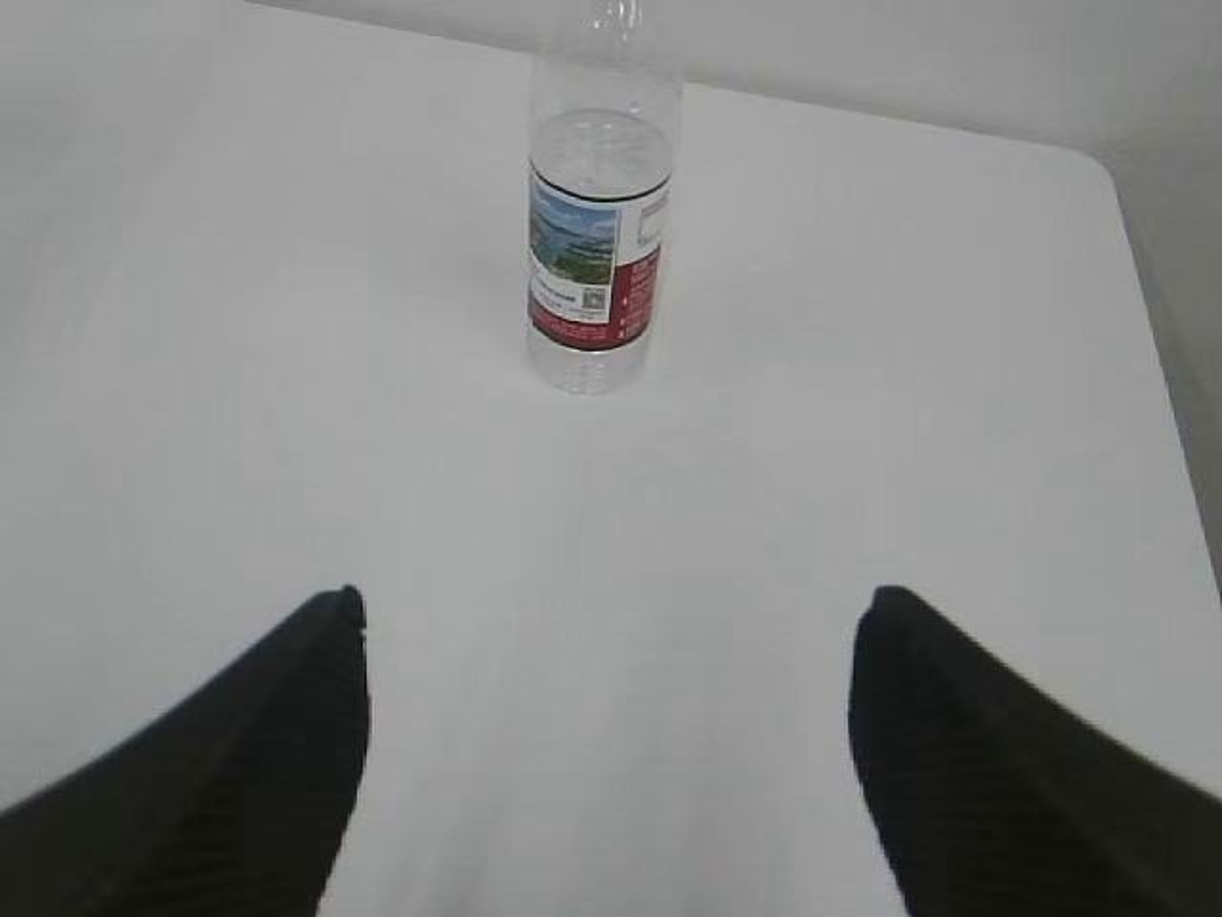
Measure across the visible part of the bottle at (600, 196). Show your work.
Actual span ≈ 5.8 cm
Edge pixels: (531, 195), (669, 197)
Span in pixels = sqrt((669 - 531)^2 + (197 - 195)^2) = 138 px
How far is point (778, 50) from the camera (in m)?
0.652
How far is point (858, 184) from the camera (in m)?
0.605
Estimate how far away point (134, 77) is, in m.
0.603
